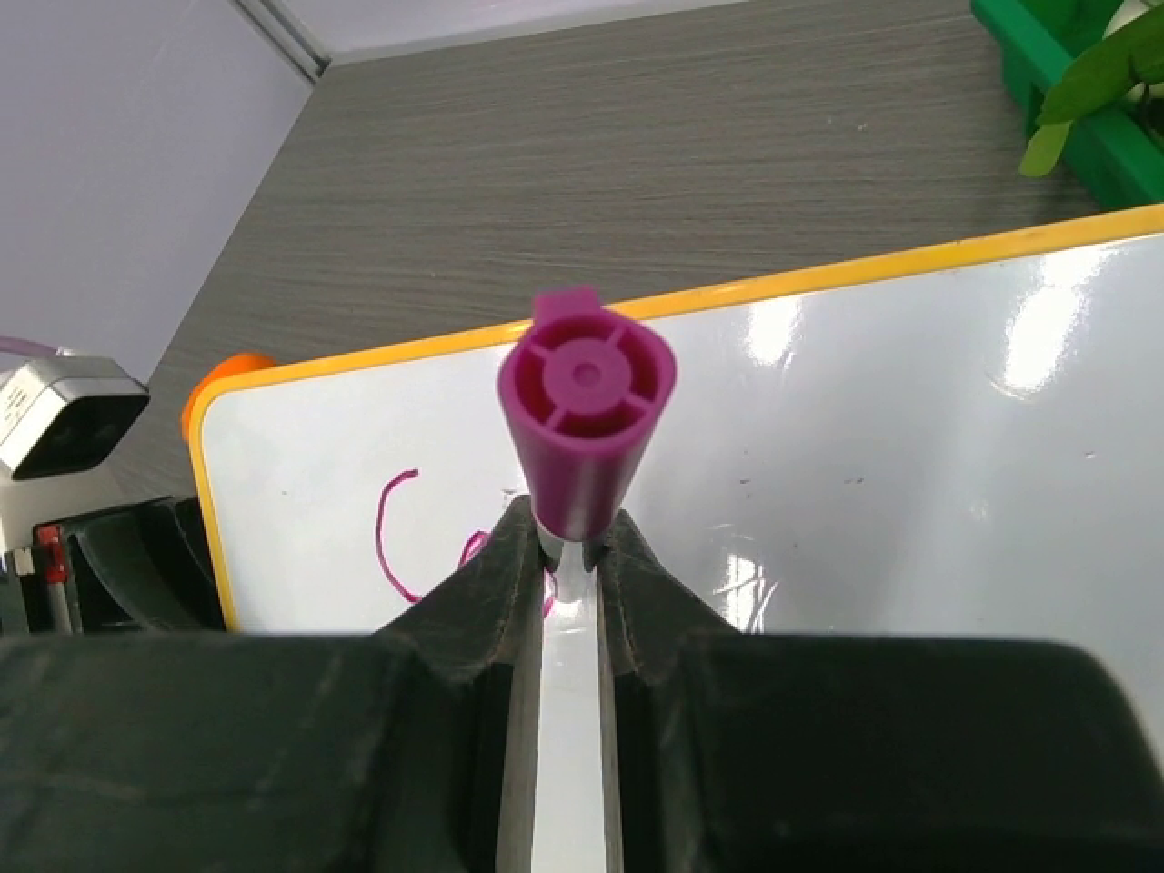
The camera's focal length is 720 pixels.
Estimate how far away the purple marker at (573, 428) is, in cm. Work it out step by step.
Physical size: about 1.4 cm
Endpoints: (500, 396), (639, 458)
Size in the image = sqrt((639 - 500)^2 + (458 - 396)^2) = 152 px
Distance = focal length * physical size / size in the image = 720 * 1.4 / 152 = 6.6 cm
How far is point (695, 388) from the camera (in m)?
0.18
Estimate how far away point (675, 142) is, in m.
0.44
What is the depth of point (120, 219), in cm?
62.5
